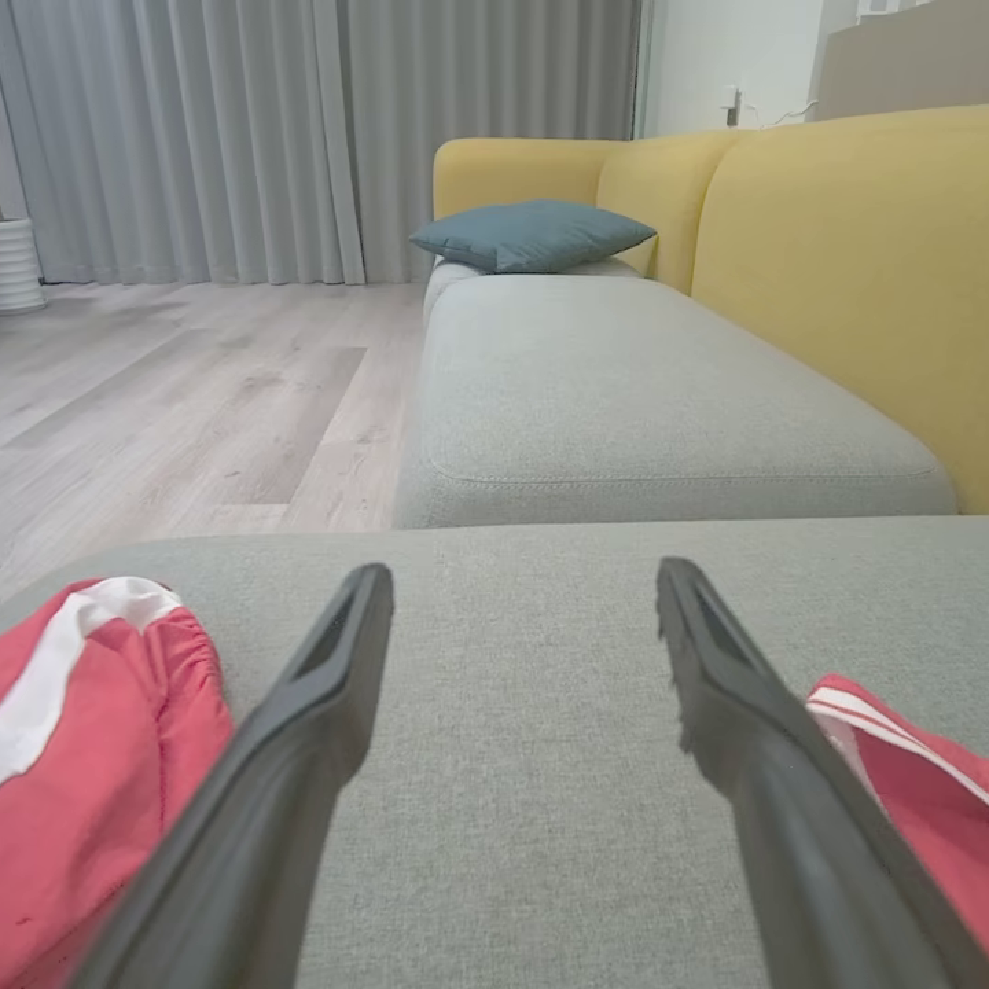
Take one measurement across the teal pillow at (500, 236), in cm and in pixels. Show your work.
True size ≈ 64.1 cm
Opposite edges: (411, 236), (650, 236)
Size in the image = 650 - 411 = 239 px
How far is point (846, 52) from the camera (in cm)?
145.1
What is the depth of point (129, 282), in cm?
349.5
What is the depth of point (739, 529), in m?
0.461
